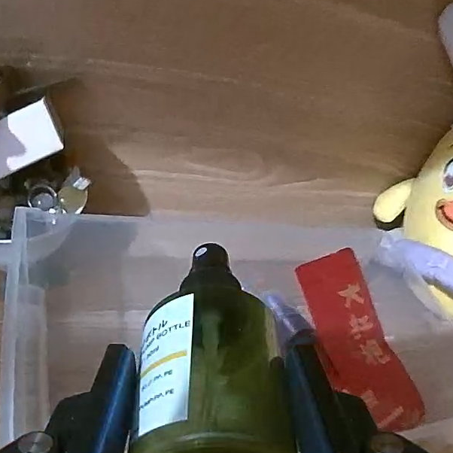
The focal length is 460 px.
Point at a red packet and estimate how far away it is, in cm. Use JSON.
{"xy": [332, 281], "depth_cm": 27.3}
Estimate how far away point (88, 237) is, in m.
0.264
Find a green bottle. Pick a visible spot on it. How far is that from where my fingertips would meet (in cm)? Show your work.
Where the fingertips would meet: pixel (211, 360), depth ≈ 13.1 cm
Green bottle: pixel (211, 448), depth ≈ 8.6 cm
Forward = object depth - fingertip depth = 8.6 - 13.1 = -4.5 cm
Right of the fingertips ≈ 0.0 cm
Down from the fingertips ≈ 0.7 cm
Straight-line distance = √(forward² + right² + down²) = √((-4.5)² + 0.0² + 0.7²) = 4.6 cm
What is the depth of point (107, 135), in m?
0.346
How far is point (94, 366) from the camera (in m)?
0.267
